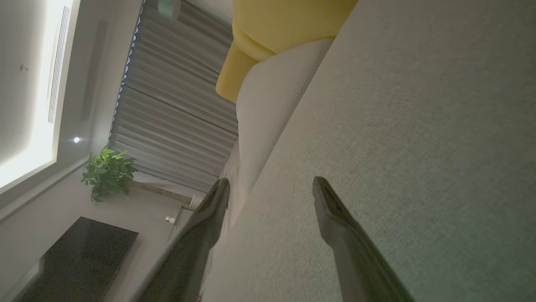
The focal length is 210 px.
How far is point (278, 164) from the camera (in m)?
0.371
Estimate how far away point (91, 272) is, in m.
2.037
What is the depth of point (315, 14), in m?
0.523
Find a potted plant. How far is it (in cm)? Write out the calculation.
Pixel: (107, 172)
Edge pixels: (98, 154), (121, 193)
Span in the image = √((121 - 98)² + (193 - 154)²) = 45 px
Physical span ≈ 66.0 cm
Distance = focal length · physical span / span in the image = 210 · 66.0 / 45 = 308.0 cm
